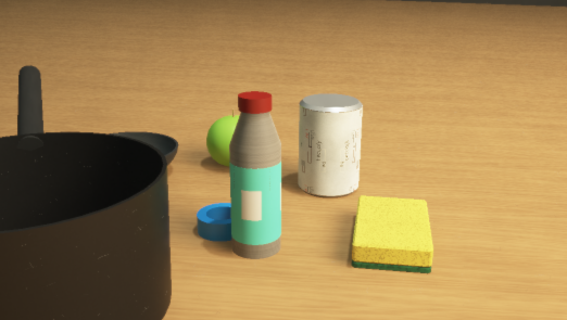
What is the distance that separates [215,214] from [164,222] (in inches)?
6.54

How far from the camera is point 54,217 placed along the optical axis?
0.554 m

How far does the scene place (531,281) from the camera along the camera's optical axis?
19.92 inches

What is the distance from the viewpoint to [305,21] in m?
2.342

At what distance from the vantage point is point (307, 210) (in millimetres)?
646

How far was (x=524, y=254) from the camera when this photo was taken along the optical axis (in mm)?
552

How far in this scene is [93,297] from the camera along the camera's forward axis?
391mm

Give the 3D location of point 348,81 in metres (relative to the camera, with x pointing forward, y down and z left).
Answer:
(1.276, -0.174, -0.144)

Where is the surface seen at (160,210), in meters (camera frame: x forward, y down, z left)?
(0.434, 0.037, 0.090)

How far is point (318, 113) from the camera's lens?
0.643m

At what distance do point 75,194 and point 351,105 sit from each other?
30.0 centimetres

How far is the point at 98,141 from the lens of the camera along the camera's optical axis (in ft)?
1.741
